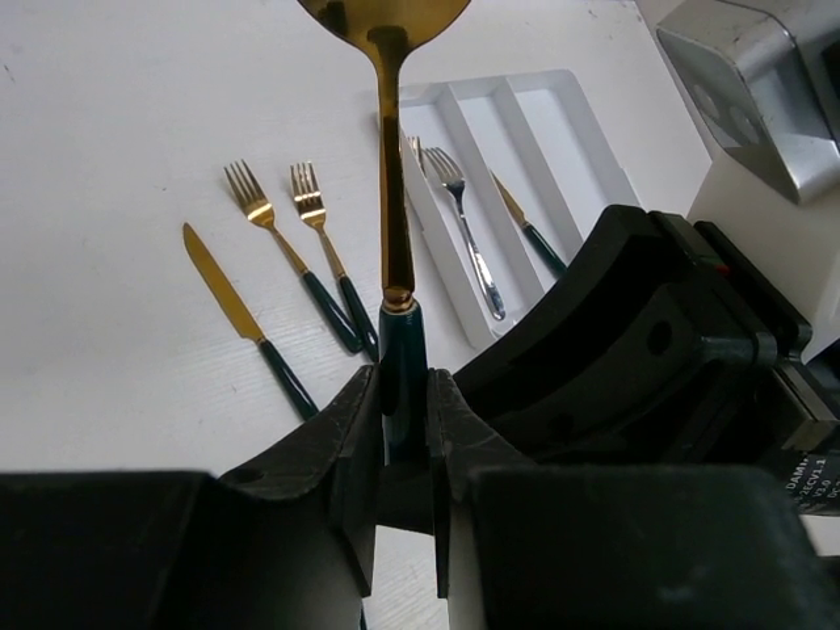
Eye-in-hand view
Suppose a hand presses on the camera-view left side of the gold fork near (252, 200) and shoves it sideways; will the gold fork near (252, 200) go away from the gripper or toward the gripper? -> toward the gripper
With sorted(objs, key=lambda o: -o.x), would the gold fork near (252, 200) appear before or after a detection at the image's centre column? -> after
